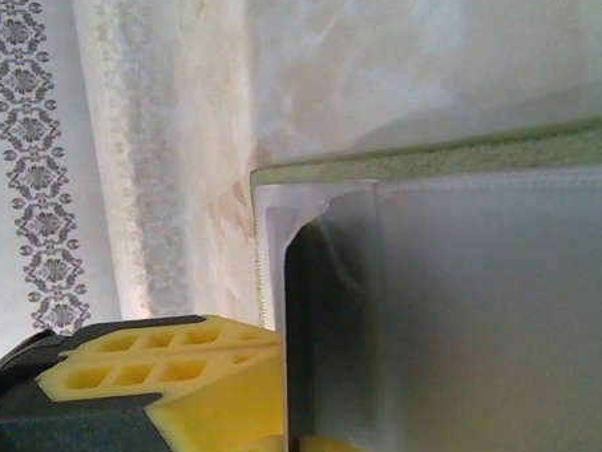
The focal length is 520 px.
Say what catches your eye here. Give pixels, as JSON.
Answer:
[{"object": "dark card", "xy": [318, 339]}]

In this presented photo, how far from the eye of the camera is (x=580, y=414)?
0.209ft

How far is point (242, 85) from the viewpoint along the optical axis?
0.165 m

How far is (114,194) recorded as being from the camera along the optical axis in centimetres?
52.0

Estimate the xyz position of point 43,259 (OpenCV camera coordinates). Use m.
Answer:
(-0.330, 0.043, 0.658)

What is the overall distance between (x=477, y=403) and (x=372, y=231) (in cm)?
3.7

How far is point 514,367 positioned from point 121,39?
1.153 ft

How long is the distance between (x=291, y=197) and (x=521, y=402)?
80mm

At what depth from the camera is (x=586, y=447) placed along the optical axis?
0.063 meters

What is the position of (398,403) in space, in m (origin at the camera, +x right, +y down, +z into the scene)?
(0.019, 0.034, 0.098)

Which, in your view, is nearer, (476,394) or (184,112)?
(476,394)

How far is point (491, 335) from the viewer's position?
7.6cm

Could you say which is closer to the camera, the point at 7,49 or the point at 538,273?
the point at 538,273

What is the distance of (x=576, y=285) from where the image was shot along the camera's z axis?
2.47 inches

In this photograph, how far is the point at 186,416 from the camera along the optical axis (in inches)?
4.14

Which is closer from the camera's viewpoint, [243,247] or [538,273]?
[538,273]

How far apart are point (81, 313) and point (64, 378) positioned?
60.4cm

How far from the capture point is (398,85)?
9.6cm
